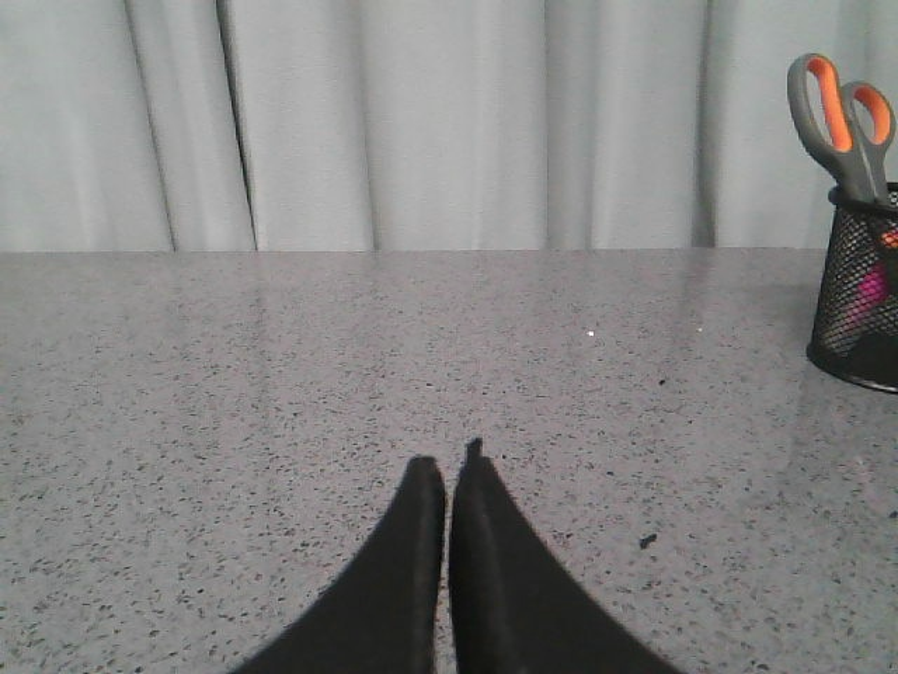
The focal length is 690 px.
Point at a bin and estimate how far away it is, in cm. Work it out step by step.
Pixel: (859, 288)
Edges: (852, 200), (852, 382)
Size in pixels = 382 - 200 = 182 px
Actual size ≈ 9.6 cm
Distance = focal length * actual size / size in pixels = 690 * 9.6 / 182 = 36.4 cm
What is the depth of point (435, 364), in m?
0.396
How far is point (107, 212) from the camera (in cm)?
59.9
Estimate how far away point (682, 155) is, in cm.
61.1
